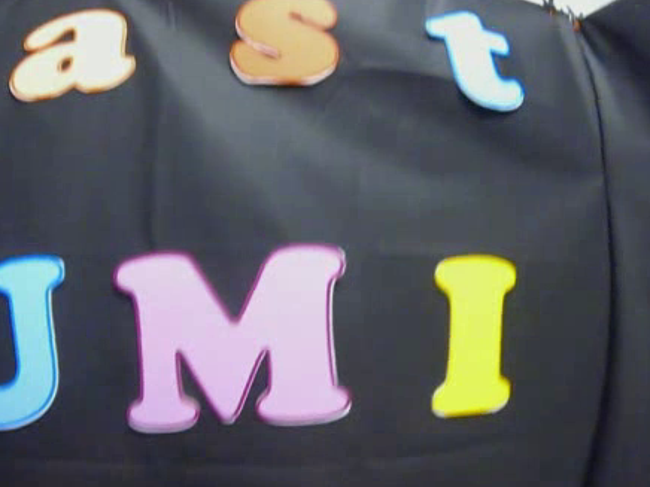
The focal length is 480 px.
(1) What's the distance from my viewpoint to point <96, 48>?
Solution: 73.5 centimeters
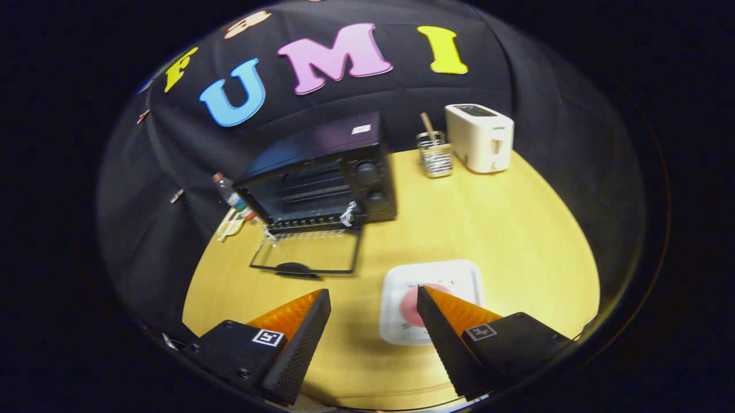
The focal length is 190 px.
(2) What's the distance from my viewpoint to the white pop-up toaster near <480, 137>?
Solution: 36.9 centimeters
